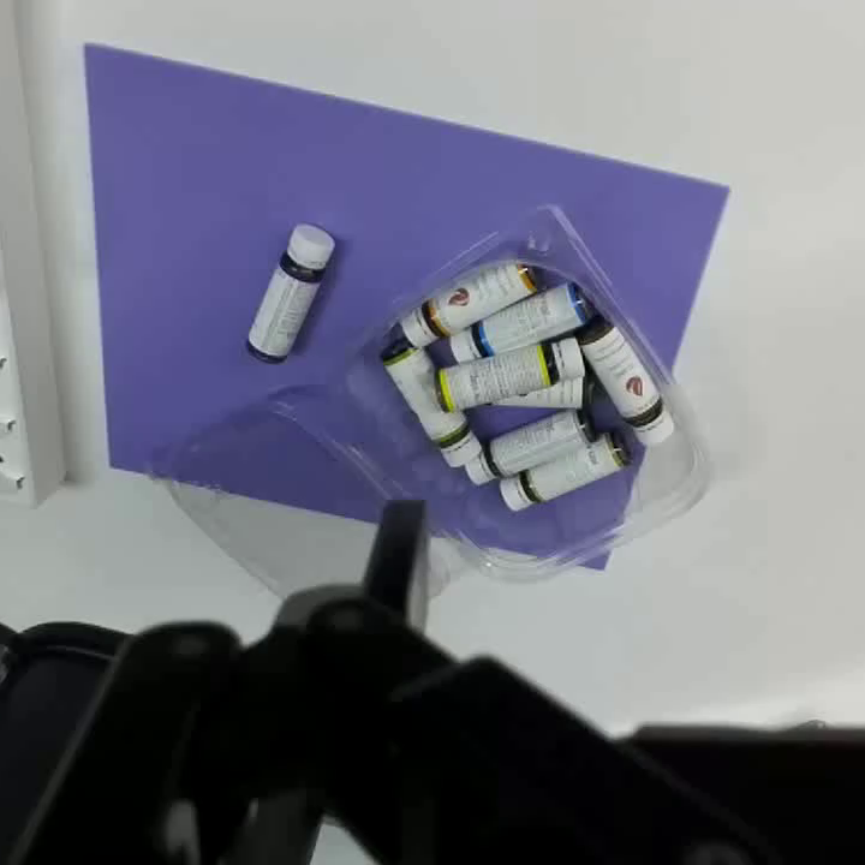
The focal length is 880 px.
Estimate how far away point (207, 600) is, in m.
0.640
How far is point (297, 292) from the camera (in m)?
0.475
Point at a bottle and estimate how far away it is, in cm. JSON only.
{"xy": [309, 250], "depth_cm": 46.4}
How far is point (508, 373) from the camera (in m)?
0.470
